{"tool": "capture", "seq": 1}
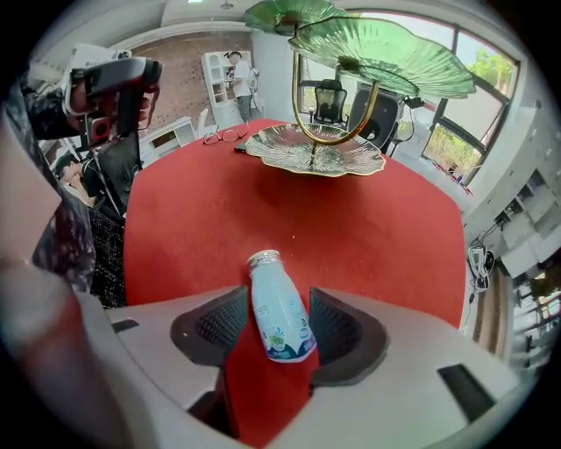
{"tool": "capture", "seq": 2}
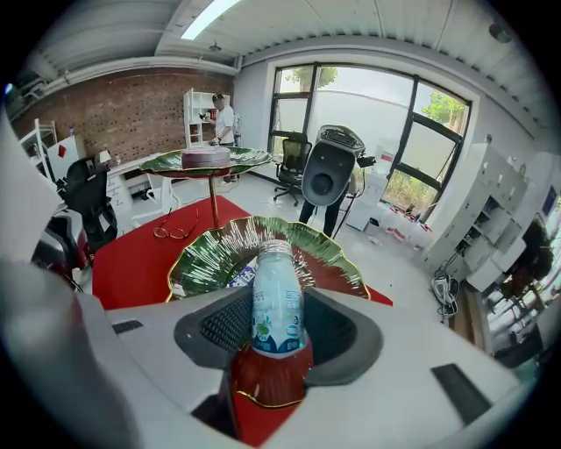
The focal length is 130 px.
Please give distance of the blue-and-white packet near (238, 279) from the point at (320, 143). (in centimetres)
100.7 centimetres

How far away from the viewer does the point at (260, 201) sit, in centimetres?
227.2 centimetres

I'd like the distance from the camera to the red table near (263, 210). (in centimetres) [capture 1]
18.0 centimetres

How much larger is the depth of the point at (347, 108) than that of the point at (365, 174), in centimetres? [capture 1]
166.0 centimetres

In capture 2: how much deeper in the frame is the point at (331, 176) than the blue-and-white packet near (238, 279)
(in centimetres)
78.1 centimetres

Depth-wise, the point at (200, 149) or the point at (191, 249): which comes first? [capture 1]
The point at (191, 249)

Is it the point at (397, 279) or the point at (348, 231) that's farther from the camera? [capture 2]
The point at (348, 231)

